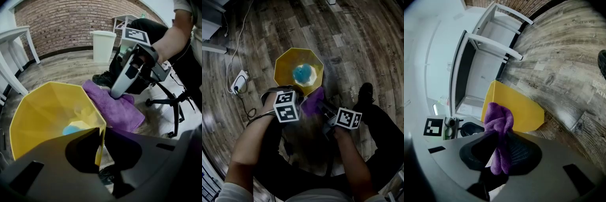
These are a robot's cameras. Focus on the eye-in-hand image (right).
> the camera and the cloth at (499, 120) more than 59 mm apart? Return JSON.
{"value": true}
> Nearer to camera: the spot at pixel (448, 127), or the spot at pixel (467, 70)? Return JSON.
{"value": "spot at pixel (448, 127)"}
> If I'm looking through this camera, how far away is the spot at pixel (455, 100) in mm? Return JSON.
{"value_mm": 690}
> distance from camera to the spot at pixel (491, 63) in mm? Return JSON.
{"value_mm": 1205}
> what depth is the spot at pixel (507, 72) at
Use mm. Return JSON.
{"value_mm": 1024}
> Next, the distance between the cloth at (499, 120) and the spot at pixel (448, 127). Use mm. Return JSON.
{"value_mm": 147}
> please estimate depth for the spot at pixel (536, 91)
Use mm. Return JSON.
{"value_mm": 375}
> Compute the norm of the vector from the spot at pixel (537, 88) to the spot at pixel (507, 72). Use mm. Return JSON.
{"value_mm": 801}
